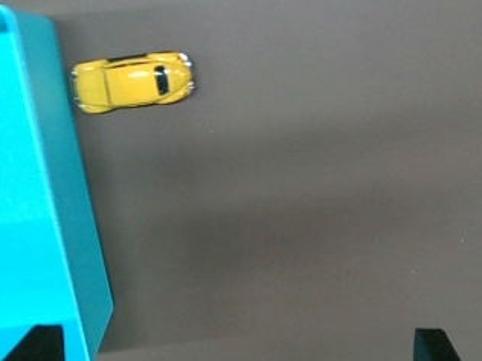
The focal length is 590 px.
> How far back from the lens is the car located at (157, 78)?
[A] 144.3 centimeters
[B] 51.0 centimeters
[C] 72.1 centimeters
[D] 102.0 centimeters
B
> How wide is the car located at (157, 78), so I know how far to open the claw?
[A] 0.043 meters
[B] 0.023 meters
A
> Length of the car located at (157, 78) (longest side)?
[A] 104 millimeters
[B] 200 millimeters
A
